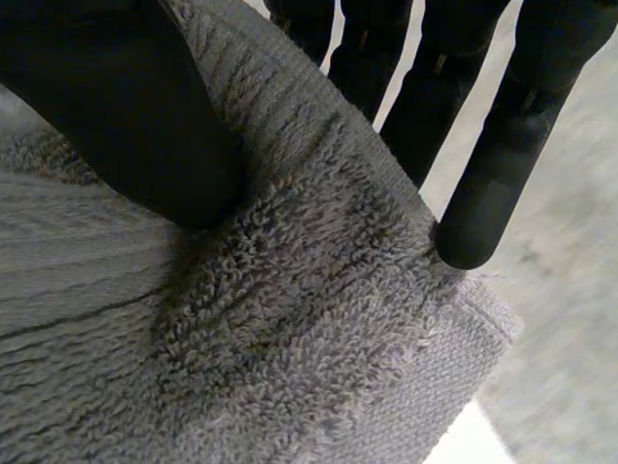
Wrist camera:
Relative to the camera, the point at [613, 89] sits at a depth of 14.9 inches.
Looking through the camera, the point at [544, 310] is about 15.7 inches away.
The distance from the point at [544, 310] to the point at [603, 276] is 2.0 inches.
